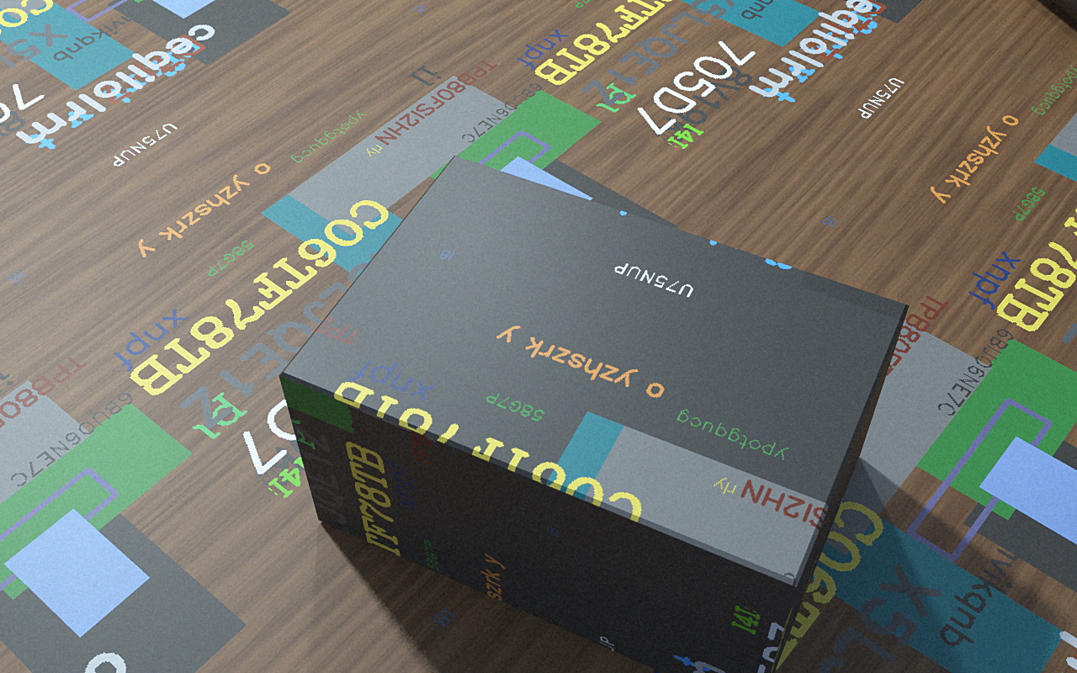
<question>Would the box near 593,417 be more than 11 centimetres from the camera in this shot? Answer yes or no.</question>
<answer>yes</answer>
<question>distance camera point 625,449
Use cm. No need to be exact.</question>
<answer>25</answer>
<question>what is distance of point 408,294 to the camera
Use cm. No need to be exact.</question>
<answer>28</answer>
